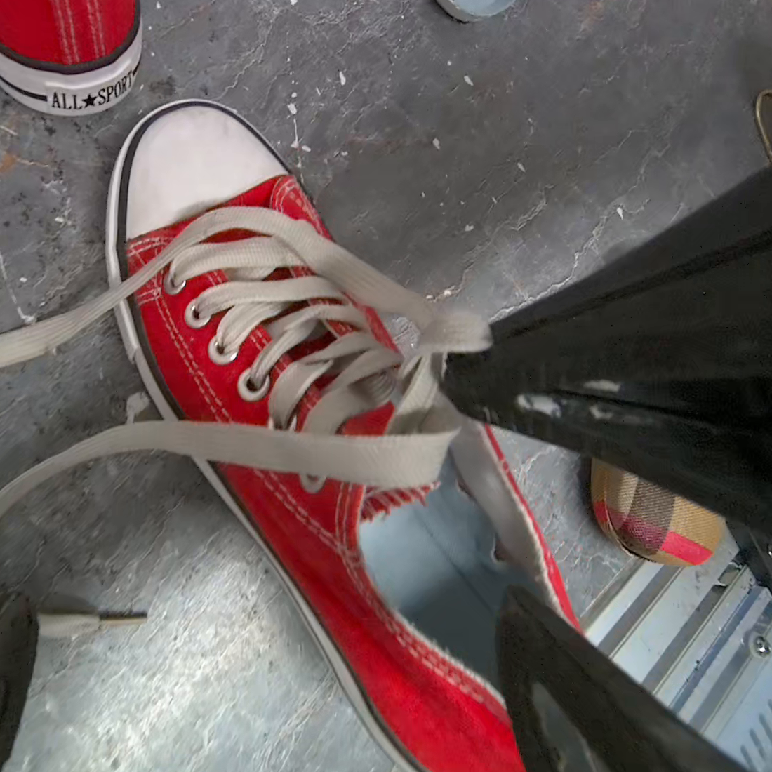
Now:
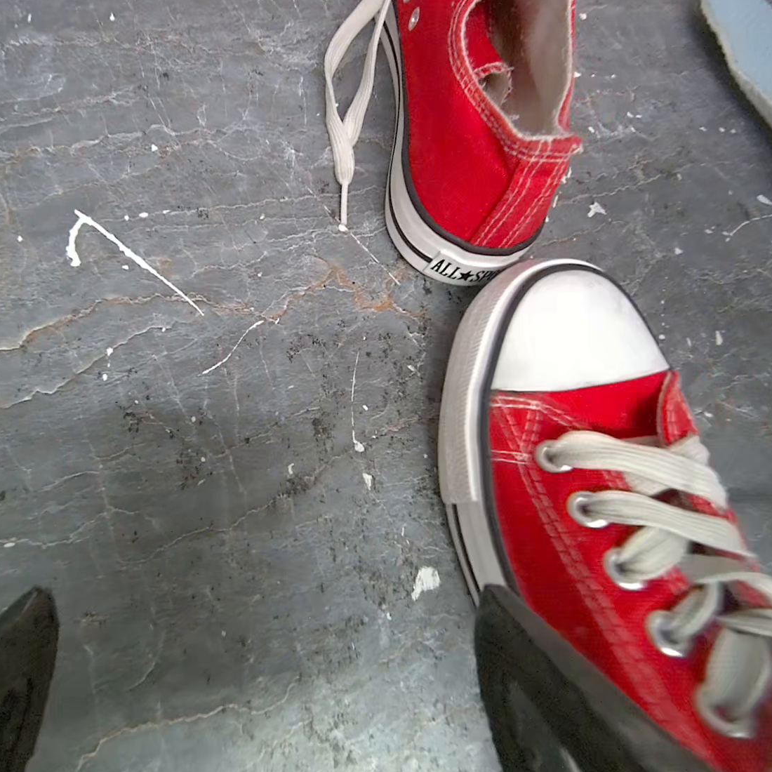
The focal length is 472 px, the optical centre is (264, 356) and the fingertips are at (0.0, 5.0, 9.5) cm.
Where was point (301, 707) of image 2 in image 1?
[55, 561]
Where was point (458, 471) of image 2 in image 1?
[121, 317]
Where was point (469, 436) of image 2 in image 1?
[117, 287]
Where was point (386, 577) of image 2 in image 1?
[98, 420]
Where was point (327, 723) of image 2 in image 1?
[83, 559]
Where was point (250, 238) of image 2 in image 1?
out of view
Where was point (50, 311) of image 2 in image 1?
out of view
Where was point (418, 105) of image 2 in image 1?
out of view
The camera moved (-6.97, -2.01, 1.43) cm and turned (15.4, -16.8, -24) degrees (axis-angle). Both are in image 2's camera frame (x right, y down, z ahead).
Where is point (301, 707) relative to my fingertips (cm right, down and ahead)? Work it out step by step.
Same point in image 1: (55, 561)
Lens distortion: small
Corrected for the turn = (55, 561) rotated by (-15.4, 16.8, 24) degrees = (95, 613)
Disparity in x = 95 − 301 = -206 px
Pixels from centre = 95 − 264 = -169 px
Depth = (focal length × move right − pixels from centre × move ahead) / disparity = (472 × (-6.97) − (-169) × 1.43) / (-206) = (-3289.84 − (-241.67)) / (-206) = -3048.17 / (-206) = 14.8 cm
Right of the camera ≈ 1.1 cm
Down from the camera ≈ 10.3 cm
Offset = (right, down, depth) − fingertips = (1.1, 10.3, 14.8) − (0.0, 5.0, 9.5) = (1.1, 5.3, 5.3) cm
Would closing now pinch that exact spot? no
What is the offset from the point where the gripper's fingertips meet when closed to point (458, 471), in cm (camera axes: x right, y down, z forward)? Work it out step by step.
Same point in image 1: (121, 317)
Lens distortion: small
Corrected for the turn = (121, 317) rotated by (-15.4, 16.8, 24) degrees = (261, 416)
Disparity in x = 261 − 458 = -197 px
Pixels from centre = 261 − 264 = -3 px
Depth = (focal length × move right − pixels from centre × move ahead) / disparity = (472 × (-6.97) − (-3) × 1.43) / (-197) = (-3289.84 − (-4.29)) / (-197) = -3285.55 / (-197) = 16.7 cm
Right of the camera ≈ 6.9 cm
Down from the camera ≈ 3.8 cm
Offset = (right, down, depth) − fingertips = (6.9, 3.8, 16.7) − (0.0, 5.0, 9.5) = (6.9, -1.2, 7.2) cm
Would closing now pinch that exact spot? no
